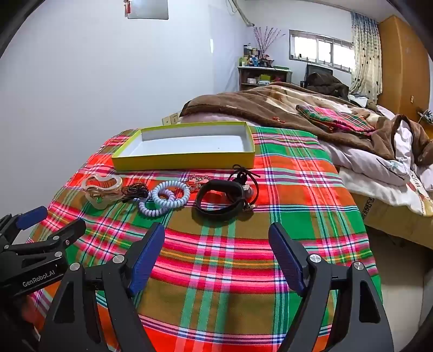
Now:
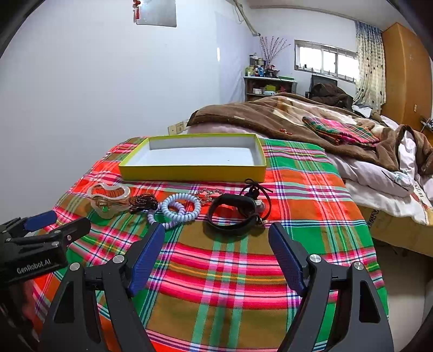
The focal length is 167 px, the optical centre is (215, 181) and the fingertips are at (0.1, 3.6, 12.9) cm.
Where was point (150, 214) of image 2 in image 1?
[141, 201]
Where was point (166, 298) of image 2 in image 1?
[156, 282]
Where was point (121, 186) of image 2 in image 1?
[114, 177]
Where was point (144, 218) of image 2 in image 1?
[135, 206]
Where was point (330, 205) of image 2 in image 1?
[320, 190]
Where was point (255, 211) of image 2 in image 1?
[242, 195]
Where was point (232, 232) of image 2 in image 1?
[219, 217]
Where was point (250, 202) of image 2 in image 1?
[237, 188]
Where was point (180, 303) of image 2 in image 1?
[169, 287]
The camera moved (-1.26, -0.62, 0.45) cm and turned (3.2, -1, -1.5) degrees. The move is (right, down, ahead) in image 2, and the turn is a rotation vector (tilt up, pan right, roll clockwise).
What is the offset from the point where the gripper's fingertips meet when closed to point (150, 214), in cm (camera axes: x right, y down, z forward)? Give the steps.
In image 1: (141, 201)
Lens distortion: small
With the camera's turn undone = (141, 201) rotated by (-3.2, 1, 1.5) degrees = (143, 208)
Shift in x = 143 - 150 = -7 px, too small to triangulate
Depth ≈ 21.8 cm
Right of the camera ≈ -9.1 cm
Down from the camera ≈ 4.5 cm
From the fingertips = (right, down, depth) - fingertips = (-9.1, 4.5, 21.8) - (0.1, 3.6, 12.9) = (-9.2, 0.9, 8.9) cm
If I closed now, would that point be between the fingertips? no
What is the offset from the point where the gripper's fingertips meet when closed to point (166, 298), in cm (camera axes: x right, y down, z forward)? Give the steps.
In image 1: (156, 282)
Lens distortion: too large to triangulate
Depth ≈ 12.9 cm
Right of the camera ≈ -4.8 cm
Down from the camera ≈ 11.5 cm
From the fingertips = (right, down, depth) - fingertips = (-4.8, 11.5, 12.9) - (0.1, 3.6, 12.9) = (-4.9, 7.9, 0.0) cm
If I closed now, would that point be between the fingertips? no
